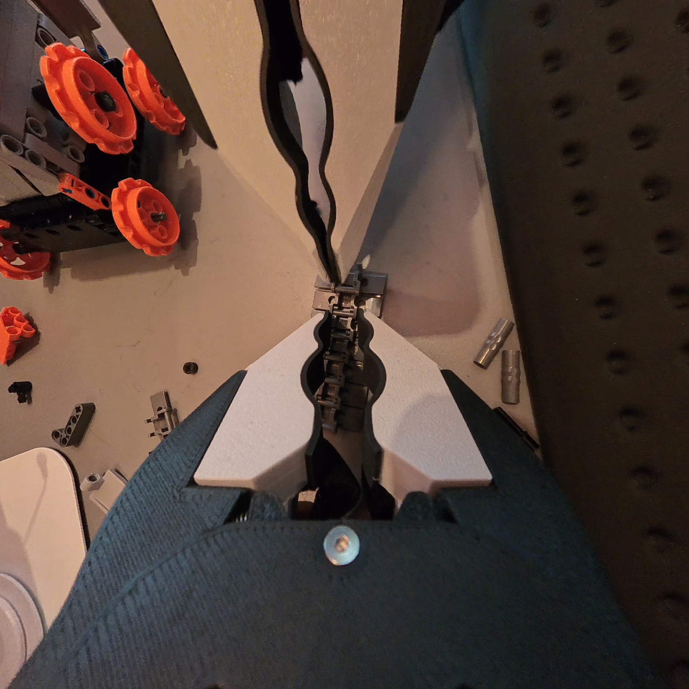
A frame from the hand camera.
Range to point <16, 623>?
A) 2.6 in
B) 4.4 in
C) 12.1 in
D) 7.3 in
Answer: D) 7.3 in
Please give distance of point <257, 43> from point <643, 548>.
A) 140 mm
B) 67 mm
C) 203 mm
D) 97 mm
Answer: C) 203 mm
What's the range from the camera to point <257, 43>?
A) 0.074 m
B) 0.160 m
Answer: A) 0.074 m
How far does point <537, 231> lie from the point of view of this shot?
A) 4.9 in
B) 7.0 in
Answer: A) 4.9 in
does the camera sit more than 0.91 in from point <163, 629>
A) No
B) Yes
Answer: B) Yes
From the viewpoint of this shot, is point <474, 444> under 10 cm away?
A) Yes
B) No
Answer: A) Yes
